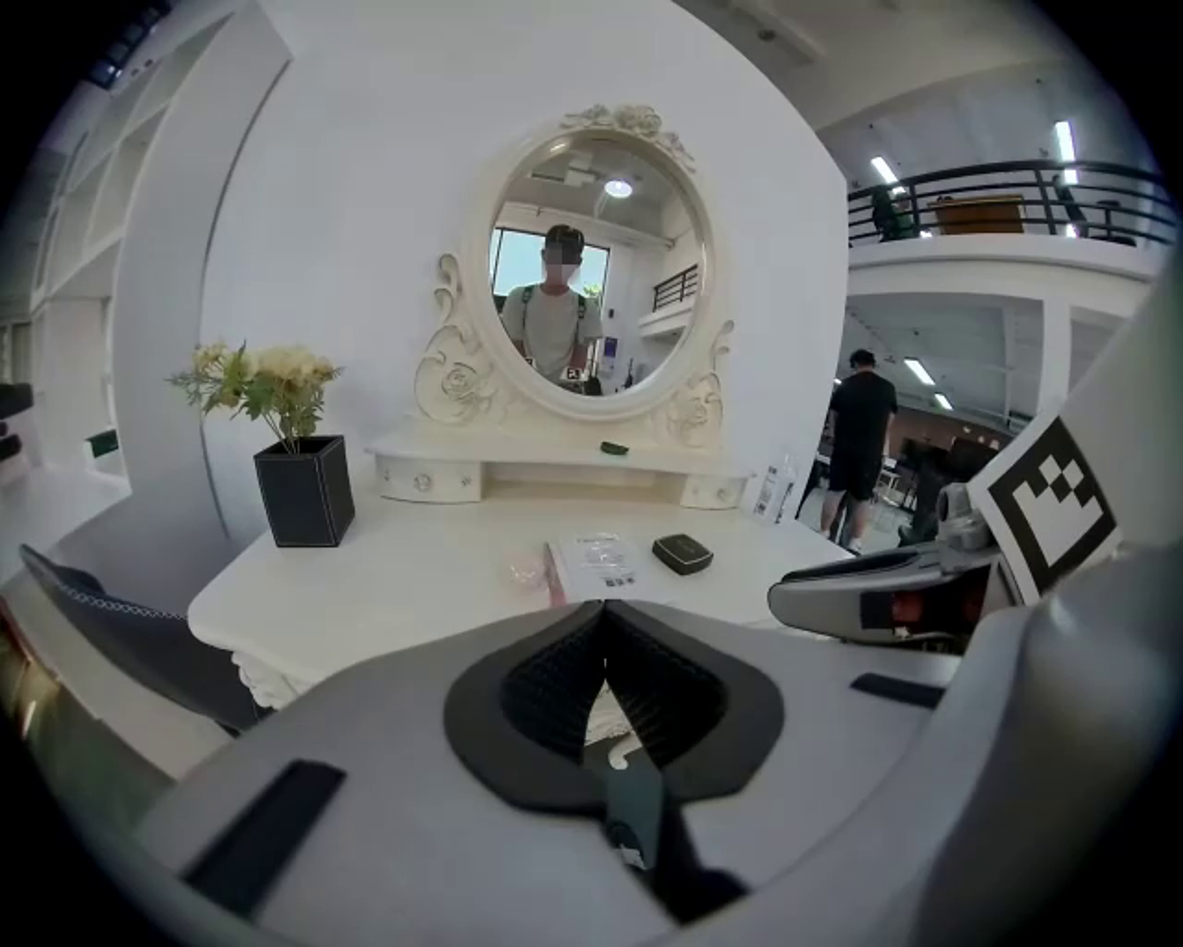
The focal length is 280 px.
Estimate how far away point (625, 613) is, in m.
0.094
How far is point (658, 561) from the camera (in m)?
0.367
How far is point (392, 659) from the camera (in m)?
0.059
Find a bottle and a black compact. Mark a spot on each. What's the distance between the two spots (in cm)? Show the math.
Bottle: pixel (782, 474), depth ≈ 48.8 cm
Black compact: pixel (684, 553), depth ≈ 35.9 cm
Offset across the image ≈ 26.8 cm
Depth offset = 48.8 - 35.9 = 12.9 cm
Distance = √(offset across the image² + depth offset²) = √(26.8² + 12.9²) = 29.7 cm
